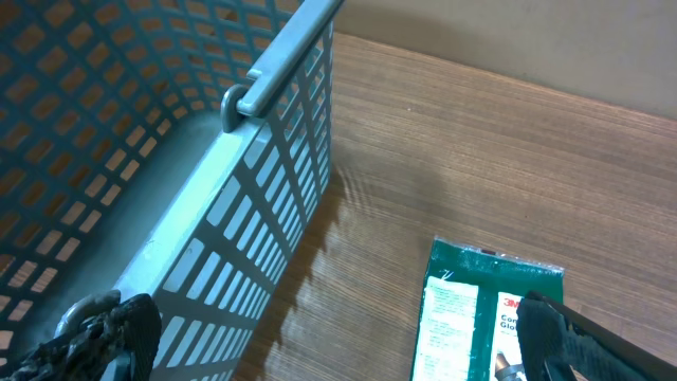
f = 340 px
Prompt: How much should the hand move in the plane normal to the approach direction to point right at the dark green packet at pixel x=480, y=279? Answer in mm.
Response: Aligning the claw with the dark green packet at pixel x=480, y=279 in gripper coordinates takes 152 mm to the right and 174 mm down.

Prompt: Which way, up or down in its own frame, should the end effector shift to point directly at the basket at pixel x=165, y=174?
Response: To aim directly at the basket at pixel x=165, y=174, the end effector must shift, in its own frame, down.

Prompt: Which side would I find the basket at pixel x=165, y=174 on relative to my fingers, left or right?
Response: My answer: left.

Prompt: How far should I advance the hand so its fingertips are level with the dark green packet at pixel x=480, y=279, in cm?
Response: 22 cm.

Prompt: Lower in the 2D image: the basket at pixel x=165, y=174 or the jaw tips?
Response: The jaw tips are lower in the 2D image.

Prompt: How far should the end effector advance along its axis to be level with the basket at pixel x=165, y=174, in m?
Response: 0.34 m.

